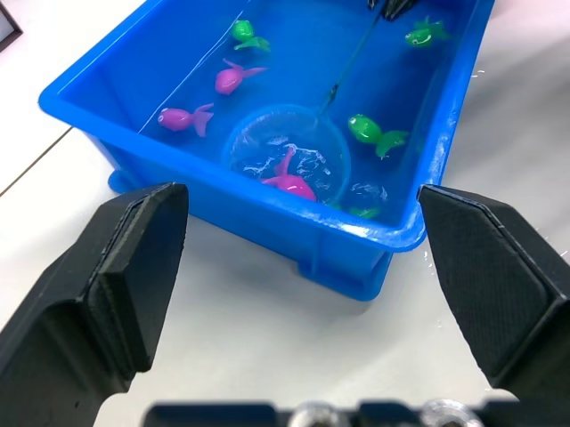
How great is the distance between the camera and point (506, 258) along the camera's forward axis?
0.207 feet

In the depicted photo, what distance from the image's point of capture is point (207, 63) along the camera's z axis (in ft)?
0.875

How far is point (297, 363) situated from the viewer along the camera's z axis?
0.185 meters

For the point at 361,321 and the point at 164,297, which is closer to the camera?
the point at 164,297

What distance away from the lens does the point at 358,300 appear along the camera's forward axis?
195 millimetres

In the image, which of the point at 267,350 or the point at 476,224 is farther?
the point at 267,350

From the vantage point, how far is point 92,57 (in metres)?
0.188

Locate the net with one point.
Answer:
(289, 162)

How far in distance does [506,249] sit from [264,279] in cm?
15.4

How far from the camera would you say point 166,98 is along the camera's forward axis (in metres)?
0.249

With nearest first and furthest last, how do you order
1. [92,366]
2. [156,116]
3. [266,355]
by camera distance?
[92,366], [266,355], [156,116]

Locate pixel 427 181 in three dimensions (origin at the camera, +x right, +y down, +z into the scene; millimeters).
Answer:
(62, -12, 146)

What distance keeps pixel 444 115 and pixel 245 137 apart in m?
0.118

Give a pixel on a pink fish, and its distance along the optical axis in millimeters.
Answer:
(287, 181), 208 millimeters

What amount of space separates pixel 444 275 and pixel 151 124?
220mm

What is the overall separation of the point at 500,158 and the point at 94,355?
0.263m

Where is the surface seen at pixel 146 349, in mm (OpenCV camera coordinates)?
(-26, 27, 66)

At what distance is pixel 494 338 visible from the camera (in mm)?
66

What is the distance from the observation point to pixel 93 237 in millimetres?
63
